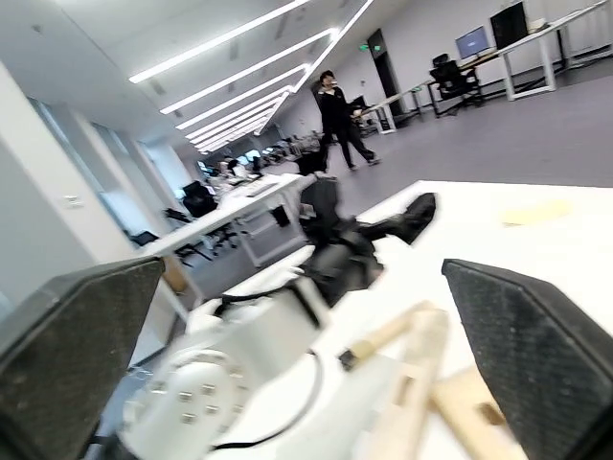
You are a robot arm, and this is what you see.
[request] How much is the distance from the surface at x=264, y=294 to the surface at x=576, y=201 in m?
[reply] The real-world distance between the surface at x=264, y=294 and the surface at x=576, y=201 is approximately 0.486 m.
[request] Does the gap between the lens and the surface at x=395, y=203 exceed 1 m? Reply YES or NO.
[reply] NO.
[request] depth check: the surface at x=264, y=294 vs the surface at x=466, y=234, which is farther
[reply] Of the two, the surface at x=264, y=294 and the surface at x=466, y=234, the farther is the surface at x=466, y=234.
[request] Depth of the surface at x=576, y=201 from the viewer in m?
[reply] The distance between the camera and the surface at x=576, y=201 comes out to 0.423 m.
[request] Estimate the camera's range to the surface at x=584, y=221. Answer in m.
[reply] In camera coordinates, the surface at x=584, y=221 has a depth of 0.377 m.
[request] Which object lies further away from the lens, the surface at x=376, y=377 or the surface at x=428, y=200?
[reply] Of the pair the surface at x=376, y=377 and the surface at x=428, y=200, the one farther out is the surface at x=376, y=377.
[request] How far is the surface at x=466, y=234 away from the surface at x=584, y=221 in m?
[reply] The surface at x=584, y=221 lies at a distance from the surface at x=466, y=234 of about 0.142 m.
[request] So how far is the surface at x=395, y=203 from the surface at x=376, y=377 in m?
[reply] A straight line from the surface at x=395, y=203 to the surface at x=376, y=377 would be 0.532 m long.
